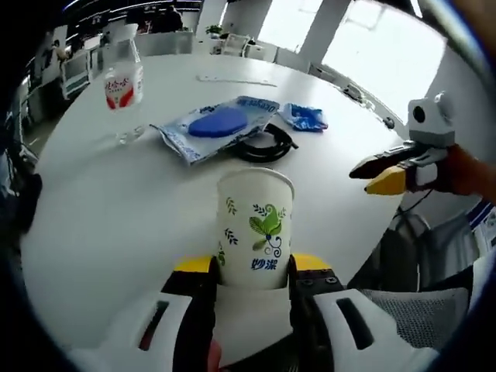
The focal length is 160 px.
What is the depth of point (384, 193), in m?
0.128
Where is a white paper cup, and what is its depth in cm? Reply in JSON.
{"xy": [256, 195], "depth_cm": 10.2}
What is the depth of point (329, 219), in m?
0.205
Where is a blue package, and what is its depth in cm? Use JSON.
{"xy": [307, 119], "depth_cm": 36.7}
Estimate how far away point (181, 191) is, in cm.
17.1
